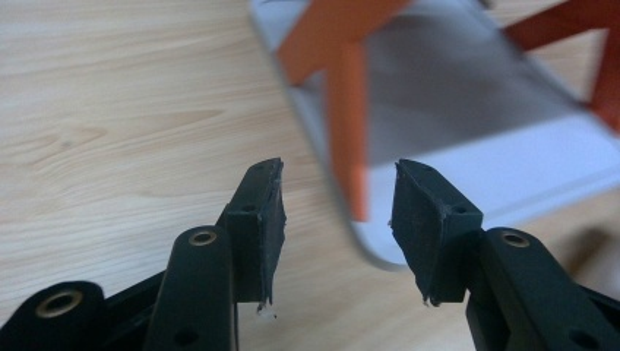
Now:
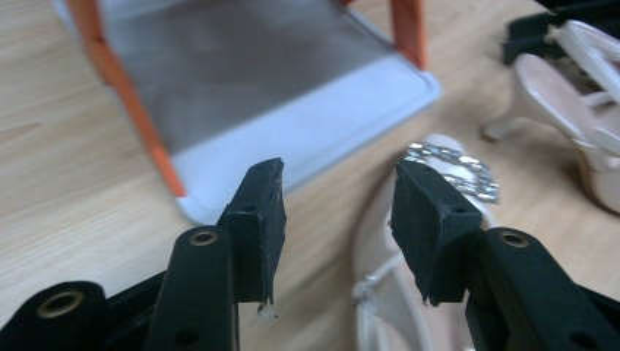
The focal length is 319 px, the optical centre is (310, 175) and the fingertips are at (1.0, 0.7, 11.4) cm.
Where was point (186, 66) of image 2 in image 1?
[365, 83]
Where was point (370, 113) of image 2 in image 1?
[558, 176]
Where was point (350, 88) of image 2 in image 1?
[534, 142]
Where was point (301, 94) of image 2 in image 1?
[481, 137]
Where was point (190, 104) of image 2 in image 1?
[369, 122]
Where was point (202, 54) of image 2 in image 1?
[380, 74]
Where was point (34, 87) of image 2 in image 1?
[221, 75]
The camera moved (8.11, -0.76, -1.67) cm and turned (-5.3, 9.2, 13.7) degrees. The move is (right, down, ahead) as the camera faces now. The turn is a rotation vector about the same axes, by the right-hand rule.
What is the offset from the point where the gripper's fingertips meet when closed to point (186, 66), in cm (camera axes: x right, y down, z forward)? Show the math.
In image 1: (365, 83)
Lens distortion: small
Corrected for the turn = (365, 83) rotated by (5.3, -9.2, -13.7) degrees = (287, 47)
Disparity in x = 287 - 186 = 101 px
Pixels from centre = 287 - 310 = -23 px
Depth = (focal length * move right - pixels from centre * move ahead) / disparity = (319 * 8.11 - (-23) * (-1.67)) / 101 = (2587.09 - 38.41) / 101 = 2548.68 / 101 = 25.2 cm
Right of the camera = (x - centre x) * depth / focal length = (186 - 310) * 25.2 / 319 = -9.8 cm
Down from the camera = (y - centre y) * depth / focal length = (66 - 175) * 25.2 / 319 = -8.6 cm
From the fingertips = (right, down, depth) - fingertips = (-9.8, -8.6, 25.2) - (1.0, 0.7, 11.4) = (-10.8, -9.3, 13.8) cm
Between the fingers? no
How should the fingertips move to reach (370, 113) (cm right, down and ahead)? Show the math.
In image 1: (558, 176)
Lens distortion: small
Corrected for the turn = (558, 176) rotated by (5.3, -9.2, -13.7) degrees = (478, 100)
Disparity in x = 478 - 370 = 108 px
Pixels from centre = 478 - 310 = 168 px
Depth = (focal length * move right - pixels from centre * move ahead) / disparity = (319 * 8.11 - 168 * (-1.67)) / 108 = (2587.09 - (-280.56)) / 108 = 2867.65 / 108 = 26.6 cm
Right of the camera = (x - centre x) * depth / focal length = (370 - 310) * 26.6 / 319 = 5.0 cm
Down from the camera = (y - centre y) * depth / focal length = (113 - 175) * 26.6 / 319 = -5.2 cm
From the fingertips = (right, down, depth) - fingertips = (5.0, -5.2, 26.6) - (1.0, 0.7, 11.4) = (4.0, -5.9, 15.2) cm
Between the fingers? no
